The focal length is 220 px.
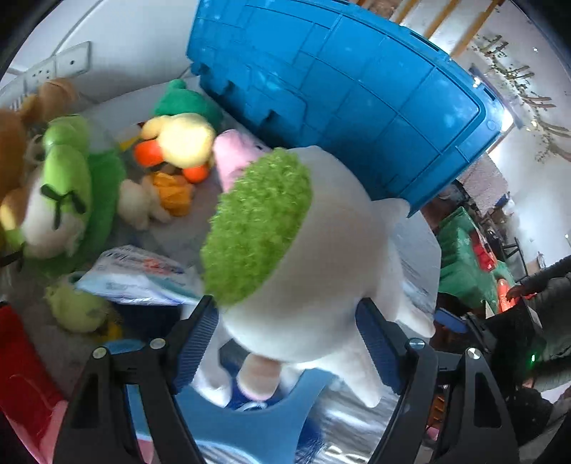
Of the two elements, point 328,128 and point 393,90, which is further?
point 328,128

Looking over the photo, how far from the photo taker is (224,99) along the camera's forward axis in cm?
32.6

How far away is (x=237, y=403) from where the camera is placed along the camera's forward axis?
0.155 m

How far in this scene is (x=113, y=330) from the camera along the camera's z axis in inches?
5.57

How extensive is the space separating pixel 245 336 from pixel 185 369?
0.152 feet

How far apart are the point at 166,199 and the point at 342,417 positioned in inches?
13.45

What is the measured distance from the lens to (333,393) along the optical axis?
213 mm

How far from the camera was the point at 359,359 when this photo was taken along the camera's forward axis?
13.4 centimetres

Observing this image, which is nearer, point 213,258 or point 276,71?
point 213,258

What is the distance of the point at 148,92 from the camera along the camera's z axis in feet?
1.223

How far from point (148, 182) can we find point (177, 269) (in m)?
0.137

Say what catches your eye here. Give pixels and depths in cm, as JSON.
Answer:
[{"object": "white plush toy", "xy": [321, 257], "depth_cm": 11.3}, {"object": "yellow duck", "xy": [182, 139], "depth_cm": 21.7}, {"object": "large blue plastic crate", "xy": [339, 89], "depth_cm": 19.6}]

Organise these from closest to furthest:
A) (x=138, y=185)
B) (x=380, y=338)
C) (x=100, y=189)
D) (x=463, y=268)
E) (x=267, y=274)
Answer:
(x=380, y=338)
(x=267, y=274)
(x=100, y=189)
(x=138, y=185)
(x=463, y=268)

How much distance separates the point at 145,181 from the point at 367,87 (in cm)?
27.5

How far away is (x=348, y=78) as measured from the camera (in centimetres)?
18.1

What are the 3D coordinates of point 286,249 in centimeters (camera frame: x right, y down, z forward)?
(0.1, 0.4, 11.4)

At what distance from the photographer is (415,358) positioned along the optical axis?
6.2 centimetres

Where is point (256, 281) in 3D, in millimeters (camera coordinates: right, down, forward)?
(-15, 20, 112)
